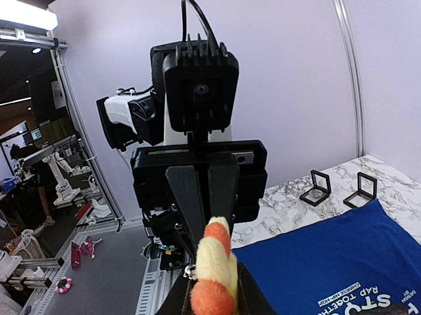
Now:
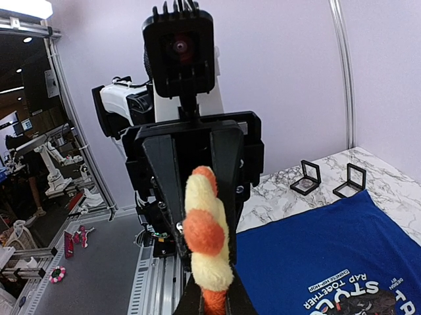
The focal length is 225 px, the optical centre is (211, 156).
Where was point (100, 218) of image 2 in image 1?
[107, 230]
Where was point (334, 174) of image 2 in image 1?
[344, 184]
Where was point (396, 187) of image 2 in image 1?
[408, 195]
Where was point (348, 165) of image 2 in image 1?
[359, 173]
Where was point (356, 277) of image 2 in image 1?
[368, 290]
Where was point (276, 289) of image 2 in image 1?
[285, 304]
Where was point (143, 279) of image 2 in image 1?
[149, 291]
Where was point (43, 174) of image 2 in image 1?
[52, 184]
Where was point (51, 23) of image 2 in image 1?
[57, 34]
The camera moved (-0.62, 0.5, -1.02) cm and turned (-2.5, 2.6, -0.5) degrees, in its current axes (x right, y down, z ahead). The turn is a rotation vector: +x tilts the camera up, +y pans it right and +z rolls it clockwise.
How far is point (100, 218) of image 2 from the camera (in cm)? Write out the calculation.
Same point in image 1: (107, 230)
Lens distortion: too large to triangulate
Estimated depth ≈ 82.4 cm
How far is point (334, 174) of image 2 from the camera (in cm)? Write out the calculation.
Same point in image 1: (344, 184)
Lens distortion: too large to triangulate
Estimated depth ≈ 67.6 cm
